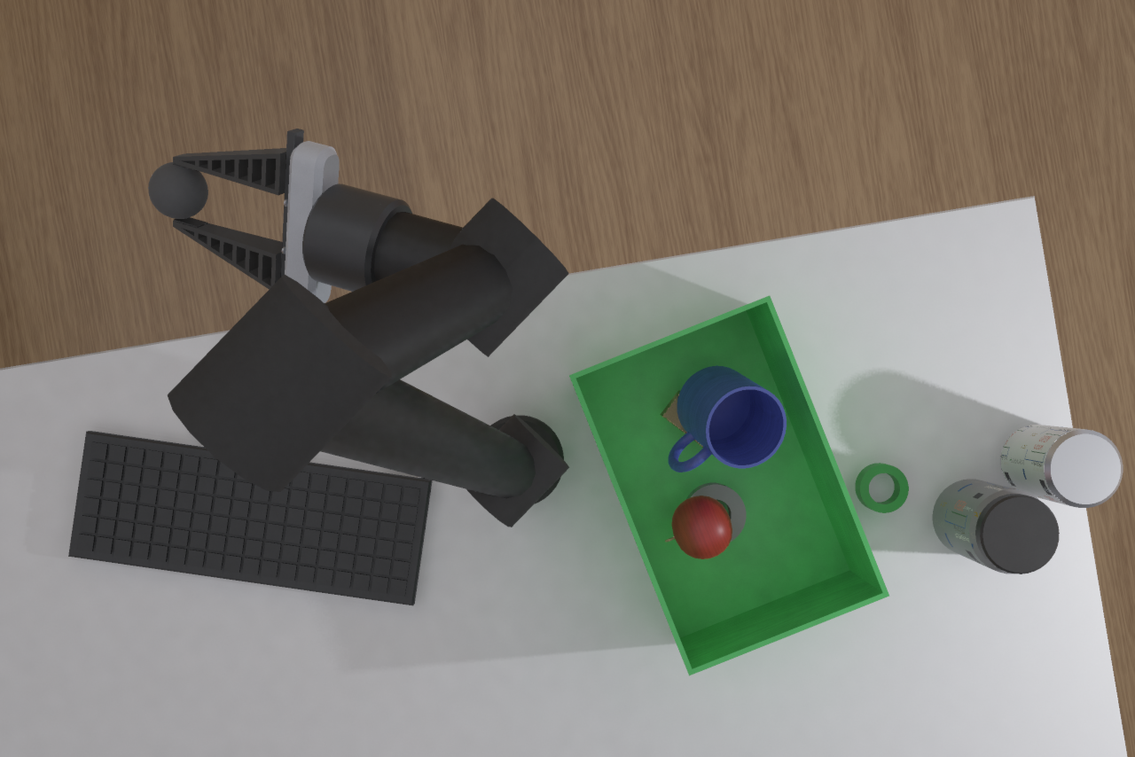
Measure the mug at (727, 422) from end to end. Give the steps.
Real span ≈ 10.5 cm
Edges: (677, 415), (785, 432)
Span in the image = sqrt((785 - 677)^2 + (432 - 415)^2) = 109 px
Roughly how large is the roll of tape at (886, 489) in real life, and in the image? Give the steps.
Real span ≈ 5.3 cm
Edges: (857, 479), (906, 496)
Span in the image = sqrt((906 - 857)^2 + (496 - 479)^2) = 52 px
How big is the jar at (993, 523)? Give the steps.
Real span ≈ 12.9 cm
Edges: (937, 500), (1055, 550)
Span in the image = sqrt((1055 - 937)^2 + (550 - 500)^2) = 128 px
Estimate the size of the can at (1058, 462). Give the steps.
Real span ≈ 11.6 cm
Edges: (1003, 448), (1121, 478)
Span in the image = sqrt((1121 - 1003)^2 + (478 - 448)^2) = 122 px
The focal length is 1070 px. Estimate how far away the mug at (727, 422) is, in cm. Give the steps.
Depth = focal length * real span / span in the image = 1070 * 10.5 / 109 = 103.1 cm
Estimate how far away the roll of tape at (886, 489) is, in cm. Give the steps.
Depth = focal length * real span / span in the image = 1070 * 5.3 / 52 = 109.1 cm
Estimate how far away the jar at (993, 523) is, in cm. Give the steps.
Depth = focal length * real span / span in the image = 1070 * 12.9 / 128 = 107.8 cm
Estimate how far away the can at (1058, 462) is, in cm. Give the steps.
Depth = focal length * real span / span in the image = 1070 * 11.6 / 122 = 101.7 cm
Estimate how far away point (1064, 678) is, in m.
1.114
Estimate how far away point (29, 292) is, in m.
2.002
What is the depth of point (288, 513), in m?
1.097
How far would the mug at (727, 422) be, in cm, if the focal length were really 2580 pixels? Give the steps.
Depth = focal length * real span / span in the image = 2580 * 10.5 / 109 = 248.5 cm
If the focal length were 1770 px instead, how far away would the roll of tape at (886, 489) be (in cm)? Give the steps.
Depth = focal length * real span / span in the image = 1770 * 5.3 / 52 = 180.4 cm
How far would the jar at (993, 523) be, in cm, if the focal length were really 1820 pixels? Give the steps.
Depth = focal length * real span / span in the image = 1820 * 12.9 / 128 = 183.4 cm
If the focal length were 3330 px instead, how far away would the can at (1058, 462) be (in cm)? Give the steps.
Depth = focal length * real span / span in the image = 3330 * 11.6 / 122 = 316.6 cm
